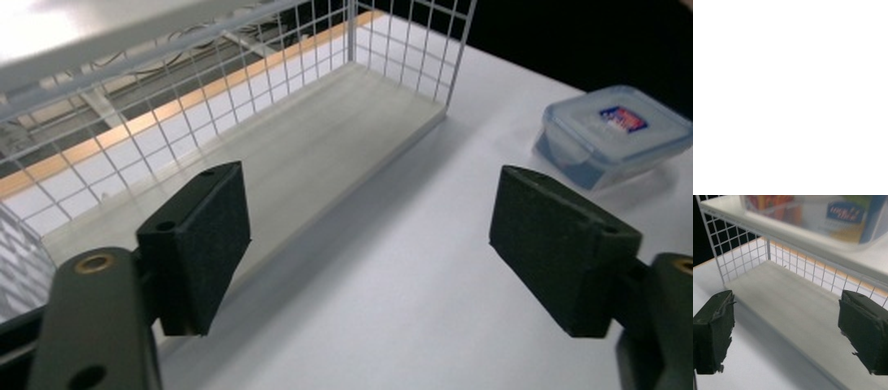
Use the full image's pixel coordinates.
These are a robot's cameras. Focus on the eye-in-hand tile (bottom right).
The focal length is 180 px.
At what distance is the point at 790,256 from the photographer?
528 mm

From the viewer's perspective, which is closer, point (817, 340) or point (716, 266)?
point (817, 340)

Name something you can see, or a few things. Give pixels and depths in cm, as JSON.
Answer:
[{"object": "food box", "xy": [843, 215], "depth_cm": 15.0}]

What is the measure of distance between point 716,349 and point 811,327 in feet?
0.89

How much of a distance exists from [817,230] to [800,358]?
0.21 m

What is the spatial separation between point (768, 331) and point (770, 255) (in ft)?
0.81

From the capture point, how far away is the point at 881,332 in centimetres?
7.2

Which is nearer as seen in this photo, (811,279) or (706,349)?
(706,349)

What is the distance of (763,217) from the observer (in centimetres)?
21.8

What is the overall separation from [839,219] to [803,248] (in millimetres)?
45

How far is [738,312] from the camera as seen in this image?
37.2cm

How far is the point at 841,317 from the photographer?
100 millimetres

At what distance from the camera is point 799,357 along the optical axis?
0.30m

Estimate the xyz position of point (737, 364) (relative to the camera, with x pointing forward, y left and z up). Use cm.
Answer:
(28.9, 9.0, -12.1)

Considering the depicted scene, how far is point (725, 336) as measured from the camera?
80mm

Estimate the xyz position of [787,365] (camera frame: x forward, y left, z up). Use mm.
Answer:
(291, 5, -119)

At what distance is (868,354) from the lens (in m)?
0.08

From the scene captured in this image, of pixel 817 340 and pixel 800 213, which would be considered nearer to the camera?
pixel 800 213
